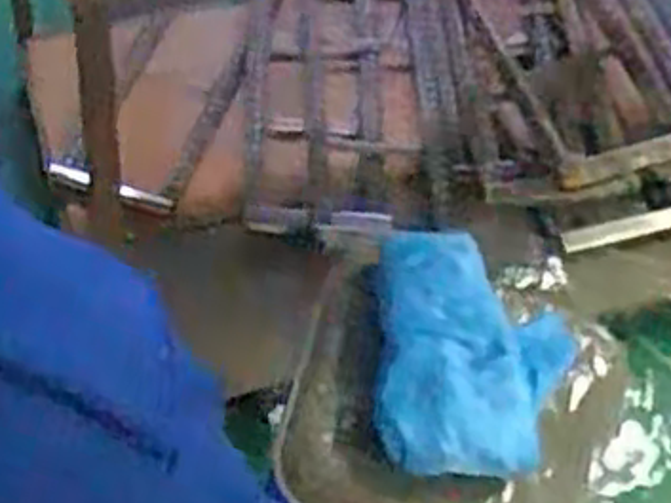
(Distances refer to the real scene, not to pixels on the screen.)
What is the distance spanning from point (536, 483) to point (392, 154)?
0.763 m

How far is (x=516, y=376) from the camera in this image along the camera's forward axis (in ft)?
3.751

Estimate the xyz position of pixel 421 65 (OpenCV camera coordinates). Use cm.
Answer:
(12.4, -27.1, 180.6)

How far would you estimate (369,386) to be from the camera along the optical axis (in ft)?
3.873

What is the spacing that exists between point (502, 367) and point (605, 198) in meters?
0.594

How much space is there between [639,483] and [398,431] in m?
0.223

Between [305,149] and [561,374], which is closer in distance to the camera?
[561,374]

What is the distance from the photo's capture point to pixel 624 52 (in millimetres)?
1952

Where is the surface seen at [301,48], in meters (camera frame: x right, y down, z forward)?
(-0.051, -0.303, 1.830)

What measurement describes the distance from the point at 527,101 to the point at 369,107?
224 mm

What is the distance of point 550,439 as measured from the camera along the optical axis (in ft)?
3.789

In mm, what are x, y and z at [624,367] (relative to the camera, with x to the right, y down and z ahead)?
(283, 114, 1249)

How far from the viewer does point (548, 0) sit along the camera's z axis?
1954 mm

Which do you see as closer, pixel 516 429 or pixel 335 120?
pixel 516 429

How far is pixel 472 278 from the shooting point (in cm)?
120.1

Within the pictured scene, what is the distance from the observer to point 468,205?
1.737 metres

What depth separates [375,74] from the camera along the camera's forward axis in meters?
1.811

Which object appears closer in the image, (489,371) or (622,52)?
(489,371)

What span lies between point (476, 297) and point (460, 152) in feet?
1.972

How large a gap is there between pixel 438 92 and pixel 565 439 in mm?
761

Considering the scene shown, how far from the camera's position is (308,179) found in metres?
1.818
